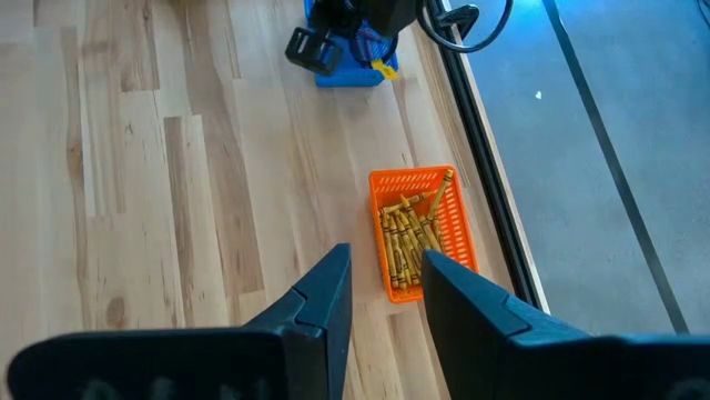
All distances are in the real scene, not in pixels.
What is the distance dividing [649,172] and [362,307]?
201.6 centimetres

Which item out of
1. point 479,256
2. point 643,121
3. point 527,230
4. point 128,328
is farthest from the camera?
point 643,121

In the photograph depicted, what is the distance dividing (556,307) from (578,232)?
0.36 meters

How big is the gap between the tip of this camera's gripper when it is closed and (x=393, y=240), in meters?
0.35

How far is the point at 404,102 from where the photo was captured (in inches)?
20.75

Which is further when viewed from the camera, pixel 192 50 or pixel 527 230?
pixel 527 230

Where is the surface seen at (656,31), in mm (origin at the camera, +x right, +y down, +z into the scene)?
(1756, -1004, 2113)

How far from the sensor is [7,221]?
0.38 m

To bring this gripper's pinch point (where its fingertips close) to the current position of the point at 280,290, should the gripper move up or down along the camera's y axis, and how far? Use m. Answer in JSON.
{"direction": "down", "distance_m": 0.086}

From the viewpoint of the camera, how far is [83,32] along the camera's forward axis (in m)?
0.45

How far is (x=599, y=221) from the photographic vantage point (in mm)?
1643

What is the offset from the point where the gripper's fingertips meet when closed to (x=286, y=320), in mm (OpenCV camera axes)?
(-23, 2, -47)

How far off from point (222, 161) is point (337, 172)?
14.5 centimetres

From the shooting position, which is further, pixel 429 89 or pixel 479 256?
pixel 429 89

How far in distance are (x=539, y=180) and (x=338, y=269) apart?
5.746 feet

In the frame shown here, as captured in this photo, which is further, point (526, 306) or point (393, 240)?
point (393, 240)

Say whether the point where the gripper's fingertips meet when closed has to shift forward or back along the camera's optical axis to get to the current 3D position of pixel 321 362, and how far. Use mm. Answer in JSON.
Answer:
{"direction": "back", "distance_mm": 51}

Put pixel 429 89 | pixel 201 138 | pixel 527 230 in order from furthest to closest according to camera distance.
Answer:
pixel 527 230
pixel 429 89
pixel 201 138

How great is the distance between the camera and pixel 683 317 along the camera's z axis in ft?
5.28

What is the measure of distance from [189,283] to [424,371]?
0.962 feet

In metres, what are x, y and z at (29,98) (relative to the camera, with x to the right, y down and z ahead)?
(-0.384, -0.119, 0.413)

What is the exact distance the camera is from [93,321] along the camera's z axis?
1.212 feet

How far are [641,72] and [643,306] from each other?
1.29 metres

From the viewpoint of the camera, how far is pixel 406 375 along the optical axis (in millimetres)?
426

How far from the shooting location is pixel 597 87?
1881 millimetres

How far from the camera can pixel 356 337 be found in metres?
0.42

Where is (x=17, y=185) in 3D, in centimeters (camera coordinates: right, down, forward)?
(-37.3, -1.8, 38.7)
